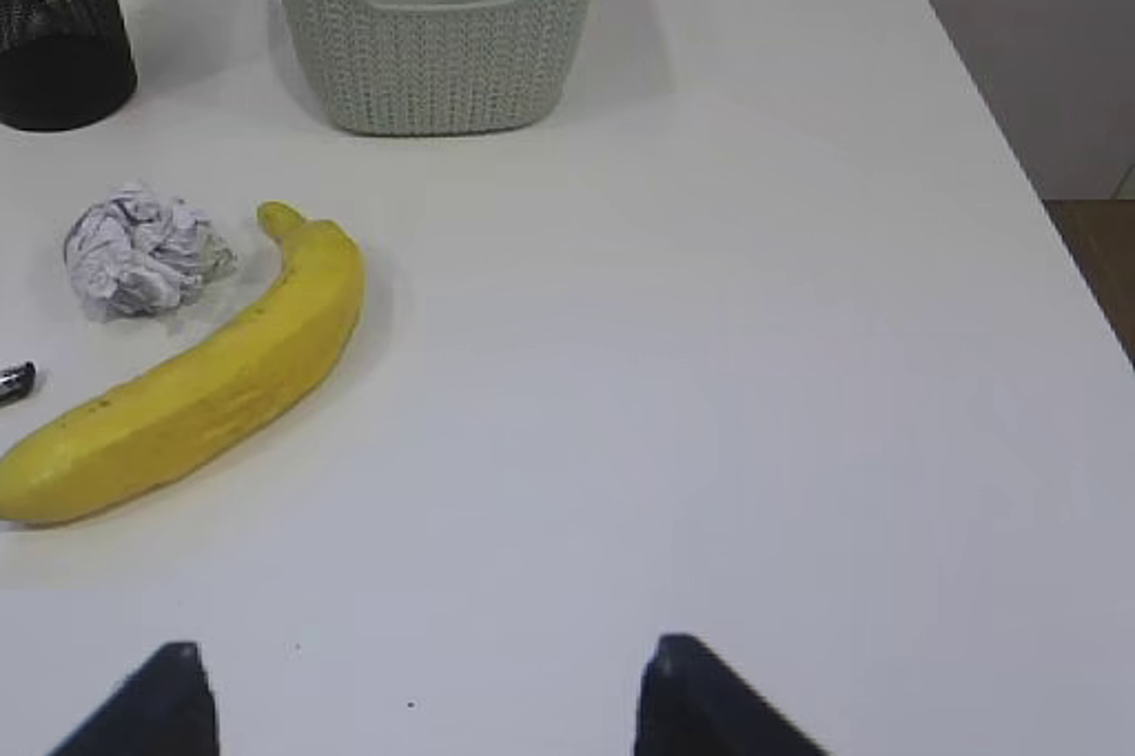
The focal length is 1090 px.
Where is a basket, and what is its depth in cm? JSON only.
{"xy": [417, 41], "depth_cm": 49.4}
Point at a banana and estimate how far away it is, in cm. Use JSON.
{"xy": [167, 422], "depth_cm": 39.1}
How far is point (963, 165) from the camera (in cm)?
52.4
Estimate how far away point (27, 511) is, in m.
0.384
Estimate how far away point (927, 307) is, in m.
0.464
